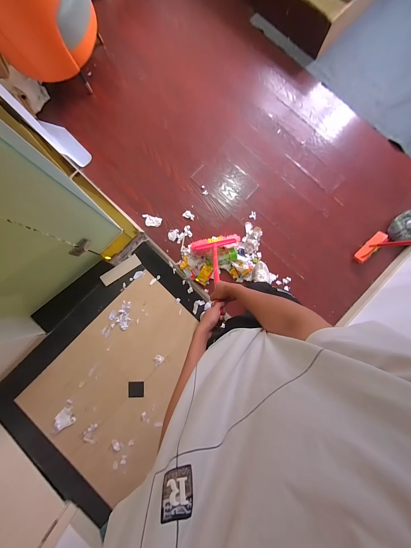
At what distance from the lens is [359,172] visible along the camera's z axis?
1304 millimetres

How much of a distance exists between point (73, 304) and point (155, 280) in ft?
1.74

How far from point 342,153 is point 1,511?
2.69 meters

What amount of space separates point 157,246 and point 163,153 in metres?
0.60

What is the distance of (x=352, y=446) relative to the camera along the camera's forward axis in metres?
0.18

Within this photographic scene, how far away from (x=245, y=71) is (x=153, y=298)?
1.59m

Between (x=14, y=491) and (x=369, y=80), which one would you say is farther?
(x=369, y=80)

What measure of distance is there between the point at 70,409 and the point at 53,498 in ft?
1.42

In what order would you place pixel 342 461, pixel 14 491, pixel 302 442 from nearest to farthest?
1. pixel 342 461
2. pixel 302 442
3. pixel 14 491

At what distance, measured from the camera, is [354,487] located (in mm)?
162

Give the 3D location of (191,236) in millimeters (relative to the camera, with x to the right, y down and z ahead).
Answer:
(-91, -241, 1412)

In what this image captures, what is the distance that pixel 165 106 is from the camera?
1.44 meters

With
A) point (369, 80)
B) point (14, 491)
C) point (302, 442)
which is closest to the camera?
point (302, 442)

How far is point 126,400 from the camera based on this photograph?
1.33m

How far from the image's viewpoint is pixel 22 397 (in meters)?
1.31

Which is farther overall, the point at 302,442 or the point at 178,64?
the point at 178,64

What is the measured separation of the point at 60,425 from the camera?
50.61 inches

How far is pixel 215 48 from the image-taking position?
1445 millimetres

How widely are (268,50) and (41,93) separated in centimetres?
148.8

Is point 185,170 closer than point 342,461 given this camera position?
No

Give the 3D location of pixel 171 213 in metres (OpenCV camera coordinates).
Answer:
(-0.218, -0.389, 1.414)

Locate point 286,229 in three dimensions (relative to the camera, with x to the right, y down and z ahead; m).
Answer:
(0.522, -0.288, 1.404)

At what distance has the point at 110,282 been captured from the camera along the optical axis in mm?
1388
